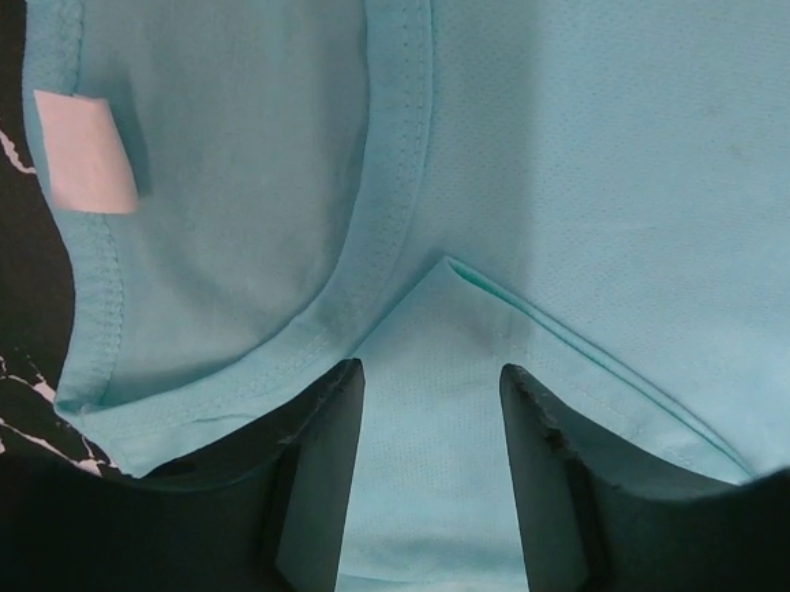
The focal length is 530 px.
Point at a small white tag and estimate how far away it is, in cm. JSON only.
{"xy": [86, 152], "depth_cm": 11.4}
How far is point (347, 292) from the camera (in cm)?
15.0
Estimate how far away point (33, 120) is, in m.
0.115
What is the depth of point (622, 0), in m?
0.114
